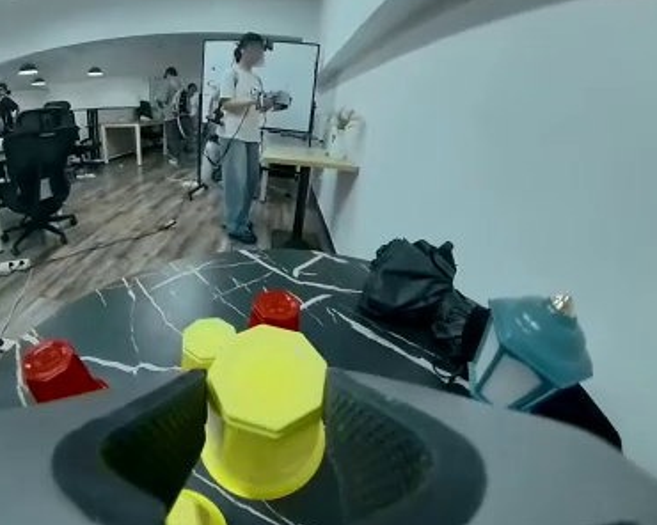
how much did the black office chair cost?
i can't tell what the chair cost from a photo.
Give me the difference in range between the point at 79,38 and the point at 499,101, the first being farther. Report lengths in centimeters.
The point at 79,38 is more remote from the camera than the point at 499,101 by 145.9 centimeters.
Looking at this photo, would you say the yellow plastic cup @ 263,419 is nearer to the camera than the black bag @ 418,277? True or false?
True.
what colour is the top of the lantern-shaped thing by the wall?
its top is teal.
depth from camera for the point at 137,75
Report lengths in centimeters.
The point at 137,75 appears at a camera distance of 310.5 centimeters.
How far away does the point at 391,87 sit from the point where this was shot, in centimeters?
Seen from the camera, the point at 391,87 lies at a depth of 115.8 centimeters.
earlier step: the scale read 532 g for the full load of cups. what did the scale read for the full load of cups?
it read 532 g.
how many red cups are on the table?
there are two red cups on the table.
